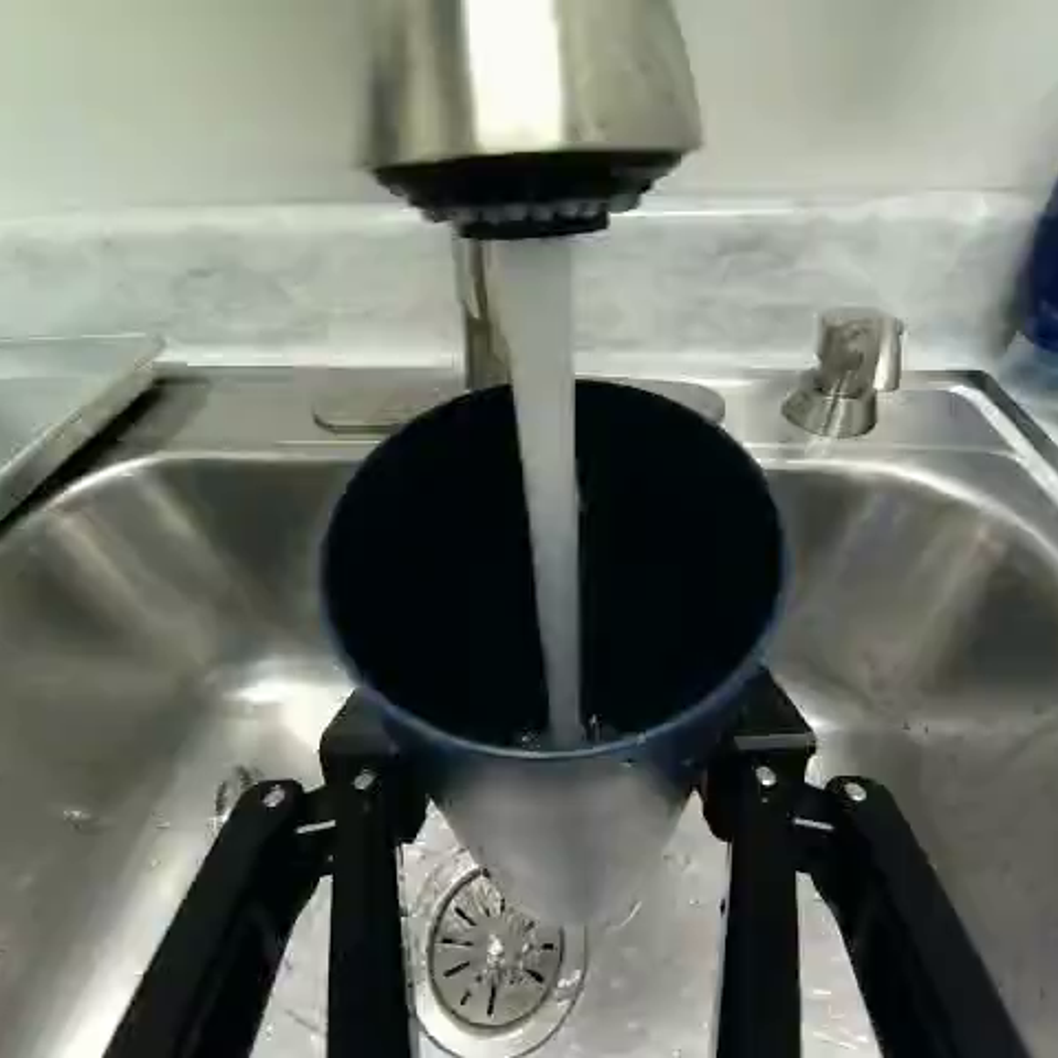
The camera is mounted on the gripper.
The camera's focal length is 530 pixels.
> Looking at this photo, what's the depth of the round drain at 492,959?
It's roughly 32.1 cm from the lens.
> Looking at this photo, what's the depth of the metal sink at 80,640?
It's roughly 30.7 cm from the lens.
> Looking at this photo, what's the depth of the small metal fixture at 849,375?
It's roughly 28.8 cm from the lens.
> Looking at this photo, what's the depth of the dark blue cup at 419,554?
It's roughly 12.9 cm from the lens.
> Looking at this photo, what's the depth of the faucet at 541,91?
It's roughly 6.4 cm from the lens.
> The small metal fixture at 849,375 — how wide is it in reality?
Somewhere near 4.4 cm.
